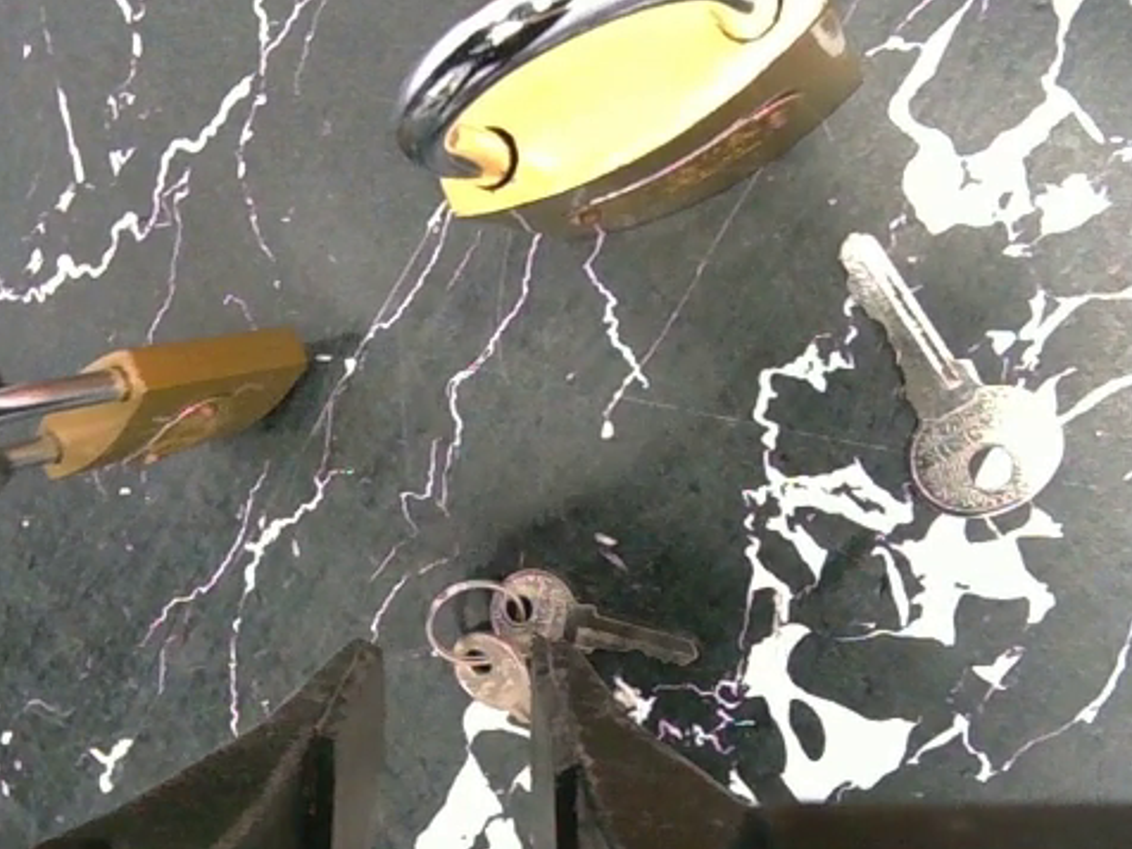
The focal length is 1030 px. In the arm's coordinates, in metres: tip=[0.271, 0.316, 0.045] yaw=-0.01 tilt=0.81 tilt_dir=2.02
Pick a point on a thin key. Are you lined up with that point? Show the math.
Thin key: pixel (493, 674)
Spot straight below the gripper: (526, 622)
Offset right in the picture ≈ -0.006 m
Offset up in the picture ≈ -0.010 m
Picture right, in the arm's axes = (cos(yaw), sin(yaw)) = (cos(-0.01), sin(-0.01)) = (1.000, -0.010)
Picture up, in the arm's axes = (-sin(yaw), cos(yaw)) = (0.010, 1.000)
Move = offset right × picture right + offset up × picture up = -0.006 × (1.000, -0.010) + (-0.010) × (0.010, 1.000) = (-0.006, -0.010) m
Goal = tip + move = (0.271, 0.316) + (-0.006, -0.010) = (0.265, 0.306) m
Length of the move = √((-0.006)² + (-0.010)²) = 0.012 m
Lined up (within 0.02 m)? 0.012 < 0.02, so yes
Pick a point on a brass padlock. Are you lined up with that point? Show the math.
Brass padlock: pixel (633, 79)
Spot straight below the gripper: (526, 622)
Offset right in the picture ≈ 0.030 m
Offset up in the picture ≈ 0.073 m
Picture right, in the arm's axes = (cos(yaw), sin(yaw)) = (cos(-0.01), sin(-0.01)) = (1.000, -0.010)
Picture up, in the arm's axes = (-sin(yaw), cos(yaw)) = (0.010, 1.000)
Move = offset right × picture right + offset up × picture up = 0.030 × (1.000, -0.010) + 0.073 × (0.010, 1.000) = (0.031, 0.073) m
Goal = tip + move = (0.271, 0.316) + (0.031, 0.073) = (0.302, 0.389) m
Length of the move = √(0.031² + 0.073²) = 0.079 m
Lined up (within 0.02 m)? 0.079 ≥ 0.02, so no
